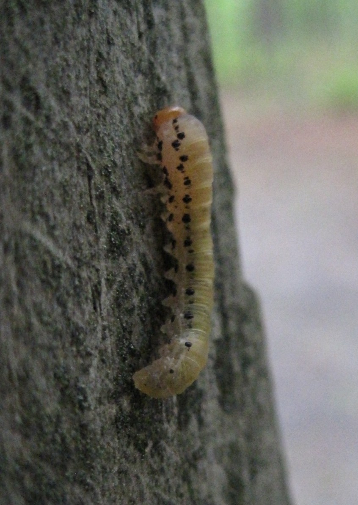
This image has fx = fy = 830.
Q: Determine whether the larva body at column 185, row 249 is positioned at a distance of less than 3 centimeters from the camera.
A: No.
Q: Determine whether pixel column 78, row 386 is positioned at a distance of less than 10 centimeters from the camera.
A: Yes.
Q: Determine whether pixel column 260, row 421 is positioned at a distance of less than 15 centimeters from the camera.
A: Yes.
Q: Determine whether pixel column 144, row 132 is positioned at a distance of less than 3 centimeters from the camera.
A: No.
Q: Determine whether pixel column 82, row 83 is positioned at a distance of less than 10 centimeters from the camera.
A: Yes.
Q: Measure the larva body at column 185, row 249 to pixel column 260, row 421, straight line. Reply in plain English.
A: The straight-line distance between the larva body at column 185, row 249 and pixel column 260, row 421 is 2.5 centimeters.
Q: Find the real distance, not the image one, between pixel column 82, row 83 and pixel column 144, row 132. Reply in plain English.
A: The distance from pixel column 82, row 83 to pixel column 144, row 132 is 0.8 centimeters.
